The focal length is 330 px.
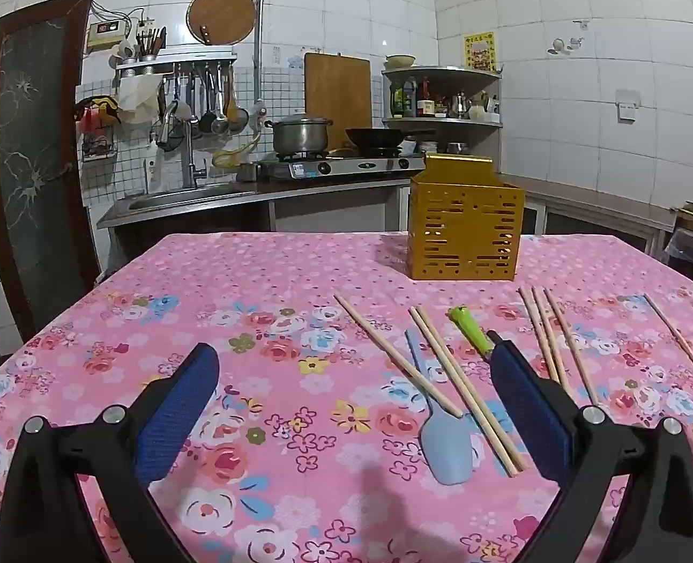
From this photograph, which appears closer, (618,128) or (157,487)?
(157,487)

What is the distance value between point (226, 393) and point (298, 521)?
0.124 meters

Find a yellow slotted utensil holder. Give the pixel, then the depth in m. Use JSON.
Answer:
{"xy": [466, 228], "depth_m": 0.411}

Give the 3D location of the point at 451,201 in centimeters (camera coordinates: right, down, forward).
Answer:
(13.4, -10.0, 40.0)

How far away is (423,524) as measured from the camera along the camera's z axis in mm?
142

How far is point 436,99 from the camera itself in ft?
5.805

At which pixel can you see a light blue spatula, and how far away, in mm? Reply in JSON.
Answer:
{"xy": [441, 427], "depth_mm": 201}

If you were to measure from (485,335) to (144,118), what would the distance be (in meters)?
1.509

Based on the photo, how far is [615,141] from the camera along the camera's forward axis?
45.67 inches

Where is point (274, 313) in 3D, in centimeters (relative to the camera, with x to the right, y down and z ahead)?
(-7.9, 3.6, 35.5)

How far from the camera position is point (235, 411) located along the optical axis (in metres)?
0.224

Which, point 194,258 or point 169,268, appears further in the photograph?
point 194,258

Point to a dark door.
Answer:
(31,169)

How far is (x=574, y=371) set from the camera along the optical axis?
0.799ft

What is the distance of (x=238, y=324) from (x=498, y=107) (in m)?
2.038

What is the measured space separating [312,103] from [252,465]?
70.46 inches

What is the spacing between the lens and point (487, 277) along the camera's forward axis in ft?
1.428

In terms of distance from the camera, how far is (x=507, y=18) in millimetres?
1373

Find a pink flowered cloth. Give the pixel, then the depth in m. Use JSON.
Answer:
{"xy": [256, 319], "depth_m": 0.343}

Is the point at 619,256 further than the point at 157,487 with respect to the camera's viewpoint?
Yes

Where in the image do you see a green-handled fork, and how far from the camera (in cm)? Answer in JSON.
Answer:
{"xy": [471, 333], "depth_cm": 30.5}

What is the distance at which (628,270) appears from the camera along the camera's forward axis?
0.439 metres
